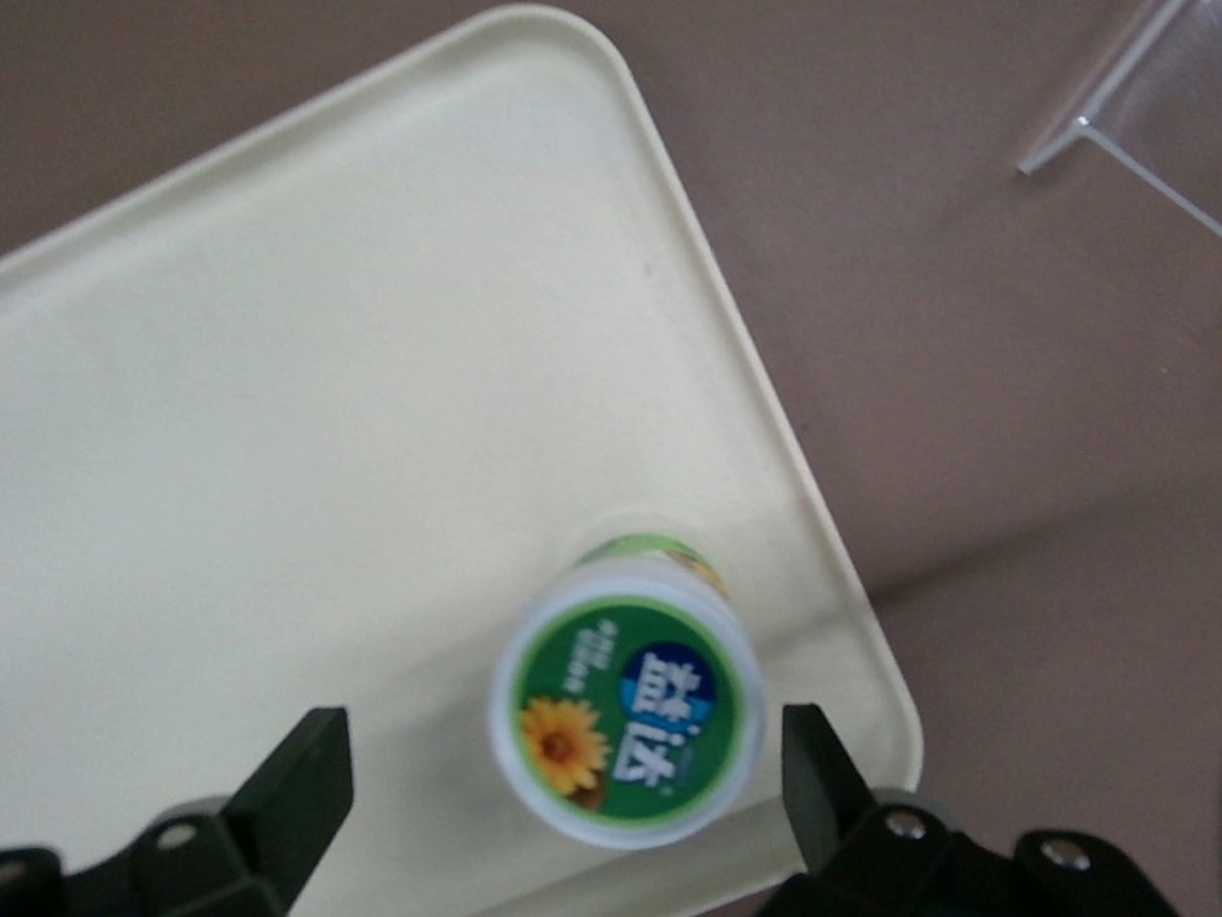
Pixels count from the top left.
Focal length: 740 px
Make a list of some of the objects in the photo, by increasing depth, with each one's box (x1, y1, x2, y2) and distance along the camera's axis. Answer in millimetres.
green and white container: [489, 535, 764, 848], 142 mm
white tray: [0, 8, 920, 917], 230 mm

